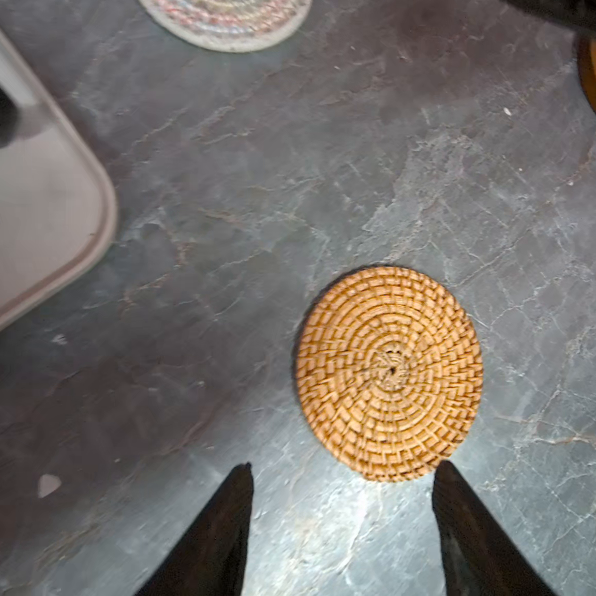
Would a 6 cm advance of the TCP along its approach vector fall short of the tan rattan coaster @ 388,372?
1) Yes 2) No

1)

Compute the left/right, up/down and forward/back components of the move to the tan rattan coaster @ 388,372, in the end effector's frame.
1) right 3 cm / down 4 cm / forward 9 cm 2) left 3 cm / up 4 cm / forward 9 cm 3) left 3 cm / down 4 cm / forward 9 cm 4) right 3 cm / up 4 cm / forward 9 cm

1)

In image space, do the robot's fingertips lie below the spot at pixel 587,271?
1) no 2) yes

2)

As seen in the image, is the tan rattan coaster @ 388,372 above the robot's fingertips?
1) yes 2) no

1)

